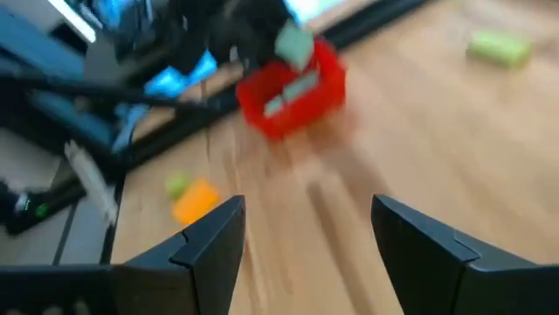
1. what sideways move puts the gripper in line with the red bin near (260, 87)? (Unit: inches)
From here, 2.1 inches to the left.
2. How far does the arm still need to advance before the fingertips are even with the orange block? (Unit: inches)
9.4 inches along the approach axis.
3. Is the orange block leftward or rightward of the gripper?
Should be left.
4. Looking at this photo, what's the depth of the red bin? (Unit: inches)
Somewhere near 18.3 inches.
